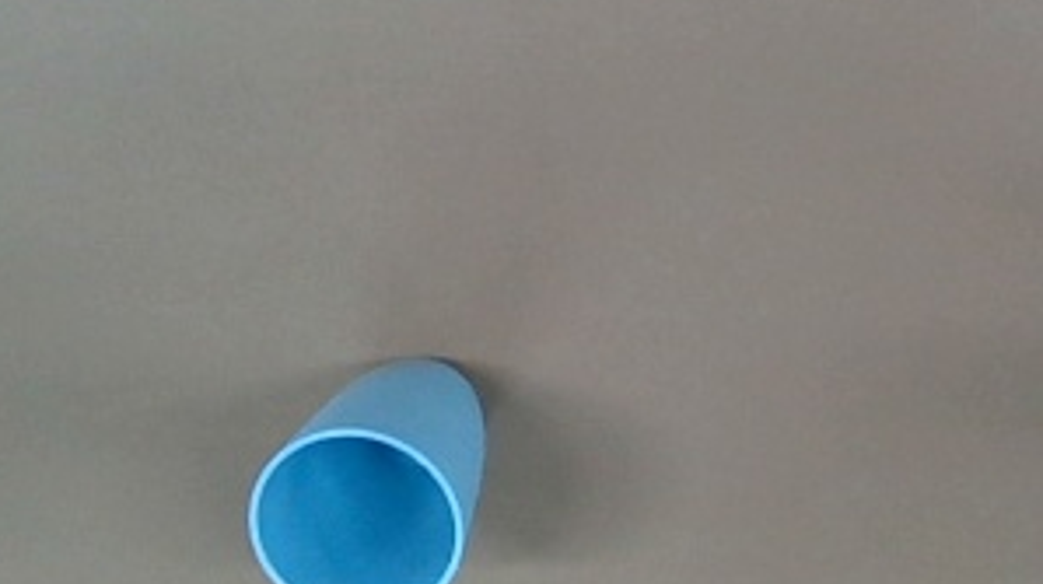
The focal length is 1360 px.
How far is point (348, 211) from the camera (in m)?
0.572
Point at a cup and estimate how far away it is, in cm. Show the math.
Location: (365, 505)
Opposite edges: (310, 420), (456, 566)
Apparent size = √((456 - 310)² + (566 - 420)²) = 206 px
Physical size ≈ 7.8 cm
Depth = focal length × physical size / apparent size = 1360 × 7.8 / 206 = 51.5 cm
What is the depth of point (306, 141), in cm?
56.6
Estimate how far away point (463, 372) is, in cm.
58.9
